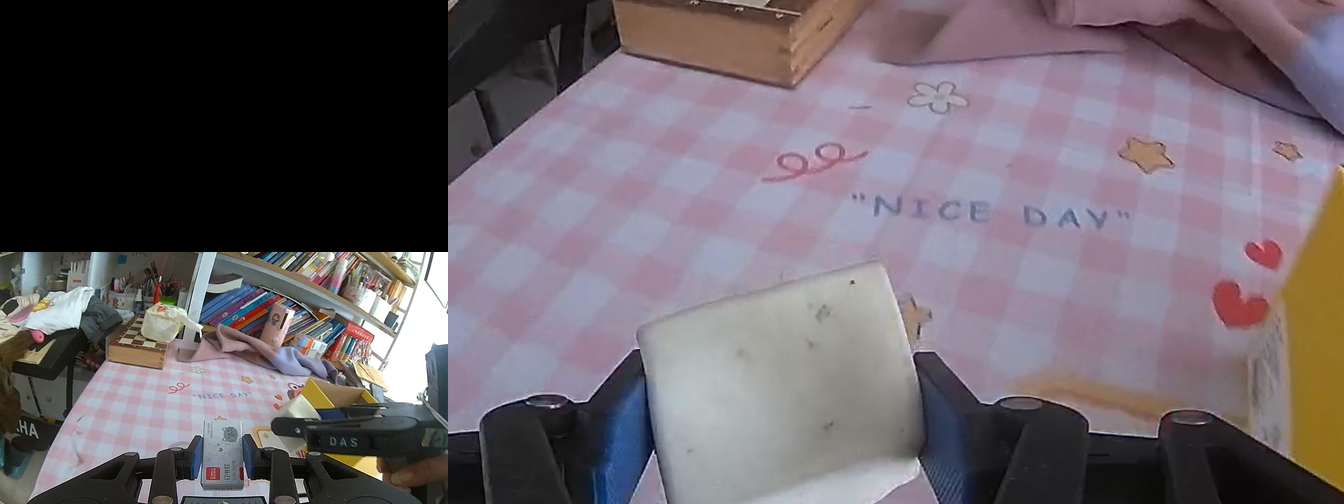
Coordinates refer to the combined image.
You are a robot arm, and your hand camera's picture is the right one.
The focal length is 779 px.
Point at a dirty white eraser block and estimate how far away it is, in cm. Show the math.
Position in the image: (785, 414)
Edge pixels: (654, 437), (916, 377)
Size in the image = √((916 − 654)² + (437 − 377)²) = 269 px
True size ≈ 4.6 cm
Distance from the camera = focal length × true size / size in the image = 779 × 4.6 / 269 = 13.3 cm
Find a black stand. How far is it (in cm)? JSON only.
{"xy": [469, 27], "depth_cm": 61.2}
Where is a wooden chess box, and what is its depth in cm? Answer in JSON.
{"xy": [754, 14], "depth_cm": 51.0}
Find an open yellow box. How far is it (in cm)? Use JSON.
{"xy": [1336, 377], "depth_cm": 21.1}
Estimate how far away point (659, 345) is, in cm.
13.3
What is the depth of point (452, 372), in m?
0.356
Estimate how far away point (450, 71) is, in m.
0.597
